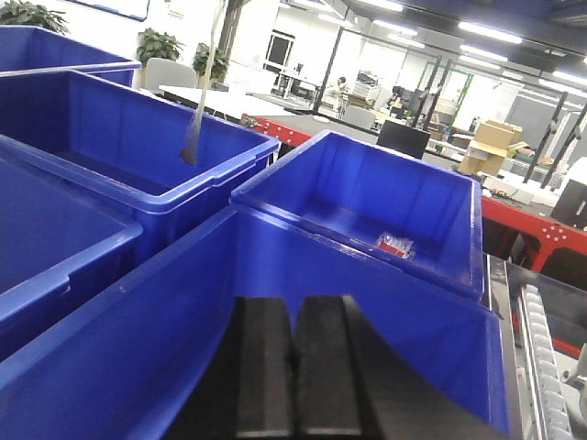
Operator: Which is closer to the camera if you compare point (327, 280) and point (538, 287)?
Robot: point (327, 280)
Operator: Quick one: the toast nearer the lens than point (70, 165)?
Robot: I can't spot any toast.
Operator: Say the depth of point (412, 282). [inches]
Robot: 21.5 in
